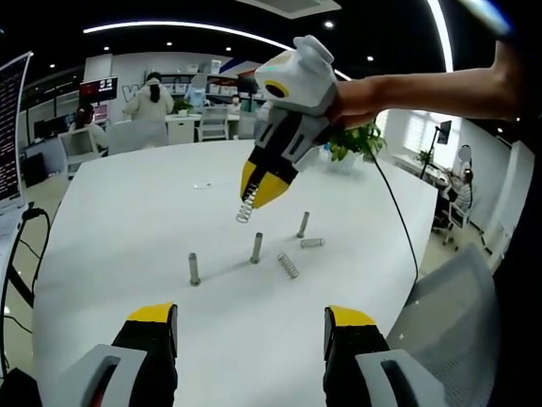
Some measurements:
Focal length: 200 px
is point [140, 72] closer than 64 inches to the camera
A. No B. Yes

A.

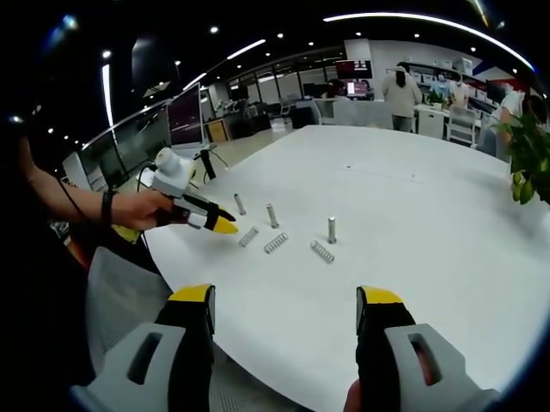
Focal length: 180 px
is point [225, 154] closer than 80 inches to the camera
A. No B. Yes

A.

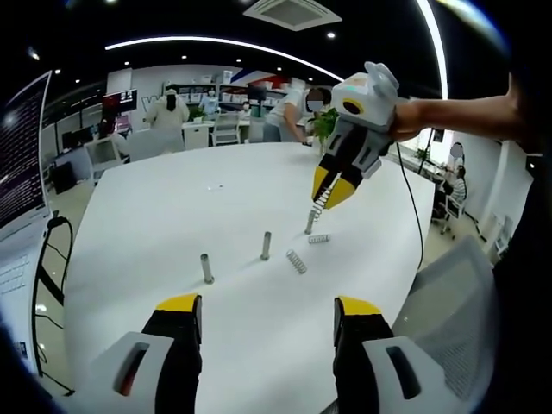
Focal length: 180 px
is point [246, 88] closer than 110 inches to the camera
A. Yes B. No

B.

